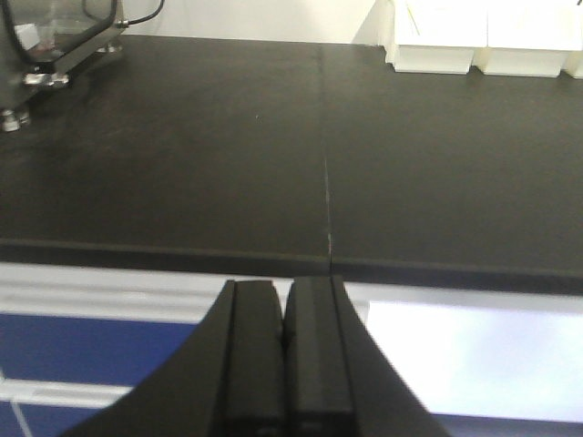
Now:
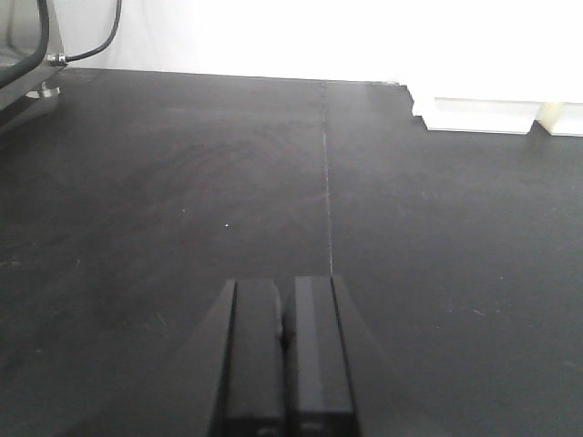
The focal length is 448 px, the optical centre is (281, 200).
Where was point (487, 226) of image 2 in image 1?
[425, 117]
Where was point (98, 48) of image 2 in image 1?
[151, 15]
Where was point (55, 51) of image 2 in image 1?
[120, 17]
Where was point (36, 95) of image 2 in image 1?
[104, 50]
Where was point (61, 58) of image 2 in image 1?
[125, 22]
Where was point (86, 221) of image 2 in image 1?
[164, 113]
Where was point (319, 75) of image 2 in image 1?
[316, 39]
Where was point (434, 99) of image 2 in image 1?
[399, 46]
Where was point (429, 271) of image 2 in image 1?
[382, 135]
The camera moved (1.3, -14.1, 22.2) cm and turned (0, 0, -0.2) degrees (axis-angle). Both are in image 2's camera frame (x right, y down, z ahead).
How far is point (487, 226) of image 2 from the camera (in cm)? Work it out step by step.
In image 1: (425, 117)
Lens distortion: small
Corrected for the turn = (425, 117) rotated by (0, 0, 0.2) degrees = (425, 118)
Parallax in y = 118 - 226 = -108 px
Pixels from centre = 118 - 200 = -82 px
Depth = (focal length * move down - pixels from centre * move ahead) / parallax = (448 * (-14.1) - (-82) * 22.2) / (-108) = (-6316.8 - (-1820.4)) / (-108) = -4496.4 / (-108) = 41.6 cm
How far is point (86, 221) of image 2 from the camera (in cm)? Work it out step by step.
In image 1: (164, 113)
Lens distortion: small
Corrected for the turn = (164, 113) rotated by (0, 0, 0.2) degrees = (164, 113)
Parallax in y = 113 - 221 = -108 px
Pixels from centre = 113 - 200 = -87 px
Depth = (focal length * move down - pixels from centre * move ahead) / parallax = (448 * (-14.1) - (-87) * 22.2) / (-108) = (-6316.8 - (-1931.4)) / (-108) = -4385.4 / (-108) = 40.6 cm
